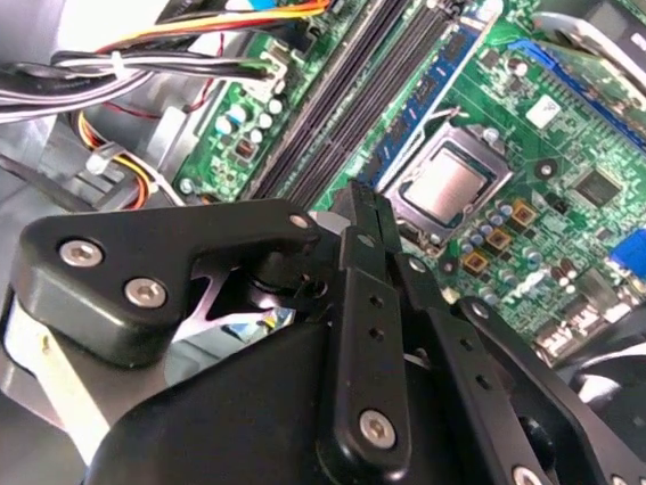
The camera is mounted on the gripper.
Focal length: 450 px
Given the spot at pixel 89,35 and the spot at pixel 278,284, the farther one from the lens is the spot at pixel 89,35.
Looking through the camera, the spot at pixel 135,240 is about 8.4 centimetres away.
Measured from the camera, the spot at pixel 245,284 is 11.2 centimetres away.
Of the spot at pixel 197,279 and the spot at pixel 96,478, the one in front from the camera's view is the spot at pixel 96,478.
